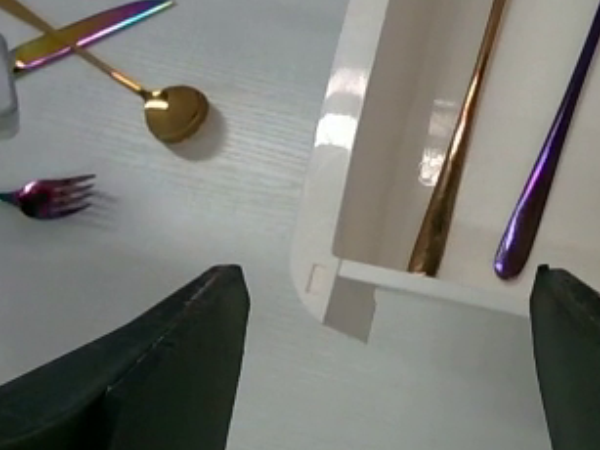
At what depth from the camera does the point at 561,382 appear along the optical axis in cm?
11.9

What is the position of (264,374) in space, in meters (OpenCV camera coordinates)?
(-0.019, 0.086, 0.456)

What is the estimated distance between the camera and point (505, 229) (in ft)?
0.936

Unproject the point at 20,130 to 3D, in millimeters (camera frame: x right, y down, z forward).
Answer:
(-183, -63, 525)

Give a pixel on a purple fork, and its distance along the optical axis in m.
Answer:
[587, 61], 0.288 m

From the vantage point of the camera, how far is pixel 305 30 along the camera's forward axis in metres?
0.498

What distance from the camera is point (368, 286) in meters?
0.257

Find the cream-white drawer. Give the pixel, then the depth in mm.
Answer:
(376, 42), 247 mm

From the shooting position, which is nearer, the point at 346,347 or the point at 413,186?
the point at 413,186

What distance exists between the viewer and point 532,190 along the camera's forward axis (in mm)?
282

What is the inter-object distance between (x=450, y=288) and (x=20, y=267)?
352mm

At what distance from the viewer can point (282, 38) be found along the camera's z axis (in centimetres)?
50.0

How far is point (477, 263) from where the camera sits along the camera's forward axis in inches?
11.24

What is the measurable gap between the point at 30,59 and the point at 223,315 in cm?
45.0

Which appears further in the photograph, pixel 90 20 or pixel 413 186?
pixel 90 20

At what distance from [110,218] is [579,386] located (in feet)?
1.379

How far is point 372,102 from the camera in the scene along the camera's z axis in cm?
25.0

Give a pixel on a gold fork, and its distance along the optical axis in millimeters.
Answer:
[485,61], 299 millimeters

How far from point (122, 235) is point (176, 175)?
0.050 m

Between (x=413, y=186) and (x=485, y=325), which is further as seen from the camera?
(x=485, y=325)
